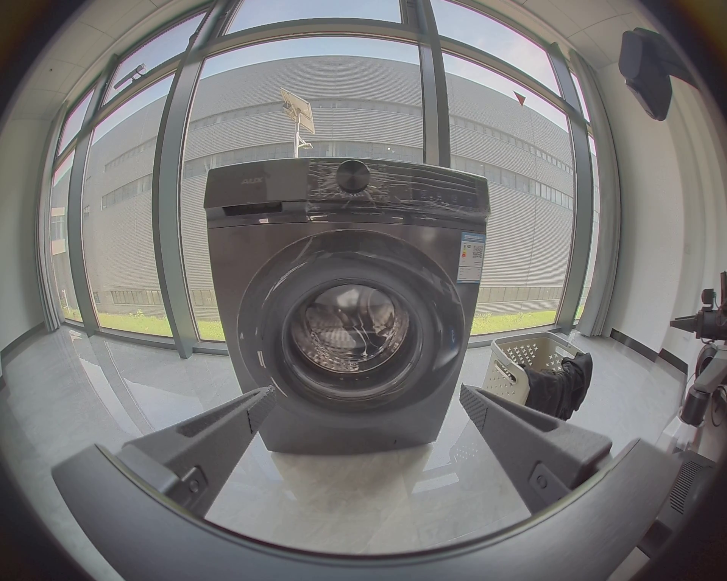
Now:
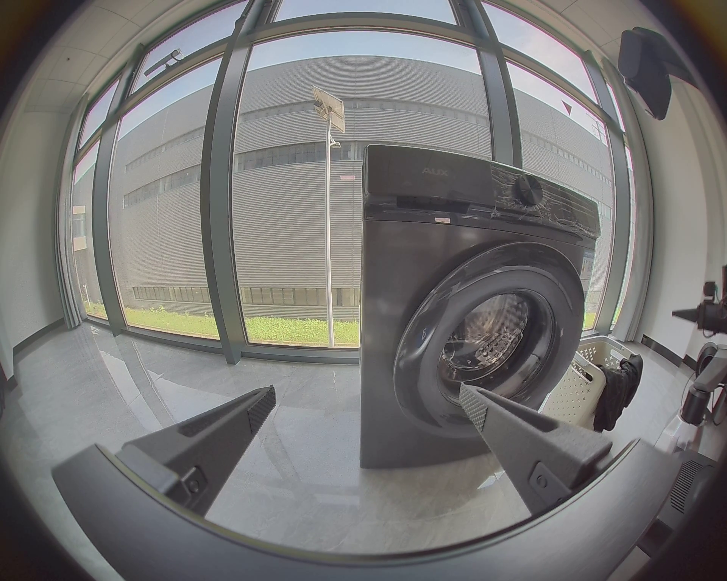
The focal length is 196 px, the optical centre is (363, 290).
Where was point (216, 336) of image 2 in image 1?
[170, 333]
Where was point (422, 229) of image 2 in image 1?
[247, 231]
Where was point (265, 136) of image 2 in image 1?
[208, 147]
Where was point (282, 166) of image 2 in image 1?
hidden
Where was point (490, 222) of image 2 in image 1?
[309, 217]
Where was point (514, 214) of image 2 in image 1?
[334, 204]
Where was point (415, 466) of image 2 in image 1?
[320, 456]
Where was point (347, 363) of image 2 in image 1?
hidden
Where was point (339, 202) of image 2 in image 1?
hidden
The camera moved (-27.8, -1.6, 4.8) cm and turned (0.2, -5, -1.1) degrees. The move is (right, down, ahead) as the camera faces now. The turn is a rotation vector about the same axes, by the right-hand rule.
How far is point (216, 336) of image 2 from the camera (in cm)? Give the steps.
Match in image 1: (170, 333)
Lens distortion: too large to triangulate
Depth by eye ≈ 110.7 cm
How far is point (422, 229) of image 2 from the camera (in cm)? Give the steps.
Match in image 1: (247, 231)
Lens distortion: too large to triangulate
Depth by eye ≈ 29.2 cm
